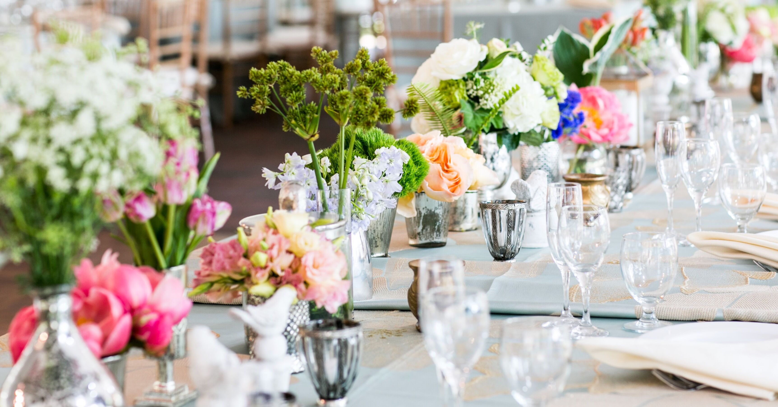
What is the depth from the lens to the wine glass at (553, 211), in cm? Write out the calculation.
Opposite edges: (566, 182), (562, 321)
Real size parallel to the image plane ~ 21.2 cm
Size in pixels = sqrt((566 - 562)**2 + (321 - 182)**2) = 139 px
Focal length ~ 1660 px
Depth = focal length * real size / size in pixels = 1660 * 21.2 / 139 = 253.2 cm
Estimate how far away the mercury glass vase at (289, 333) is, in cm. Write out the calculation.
Opposite edges: (296, 301), (295, 373)
Real size parallel to the image plane ~ 10.1 cm
Size in pixels = sqrt((296 - 295)**2 + (373 - 301)**2) = 72 px
Depth = focal length * real size / size in pixels = 1660 * 10.1 / 72 = 232.9 cm
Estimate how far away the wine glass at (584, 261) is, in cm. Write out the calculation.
Opposite edges: (583, 204), (583, 337)
Real size parallel to the image plane ~ 19.8 cm
Size in pixels = 337 - 204 = 133 px
Depth = focal length * real size / size in pixels = 1660 * 19.8 / 133 = 247.1 cm
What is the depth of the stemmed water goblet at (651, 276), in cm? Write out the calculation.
Opposite edges: (646, 232), (646, 332)
Real size parallel to the image plane ~ 14.7 cm
Size in pixels = 332 - 232 = 100 px
Depth = focal length * real size / size in pixels = 1660 * 14.7 / 100 = 244.0 cm
